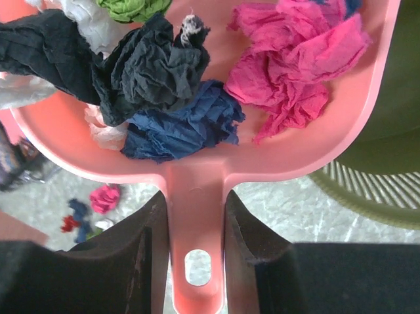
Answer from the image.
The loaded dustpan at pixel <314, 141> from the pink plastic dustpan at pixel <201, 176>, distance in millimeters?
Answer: Approximately 51mm
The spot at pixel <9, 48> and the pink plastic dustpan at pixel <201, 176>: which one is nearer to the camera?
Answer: The spot at pixel <9, 48>
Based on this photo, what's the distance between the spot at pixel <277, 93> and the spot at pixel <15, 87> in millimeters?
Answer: Approximately 99mm
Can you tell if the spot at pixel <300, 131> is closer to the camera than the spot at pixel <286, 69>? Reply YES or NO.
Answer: NO
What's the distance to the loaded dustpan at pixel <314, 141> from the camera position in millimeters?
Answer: Approximately 123mm
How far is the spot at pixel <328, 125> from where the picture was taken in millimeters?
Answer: Approximately 120mm
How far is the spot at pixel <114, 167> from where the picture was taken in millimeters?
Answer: Approximately 117mm
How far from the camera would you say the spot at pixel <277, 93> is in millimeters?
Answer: Approximately 115mm
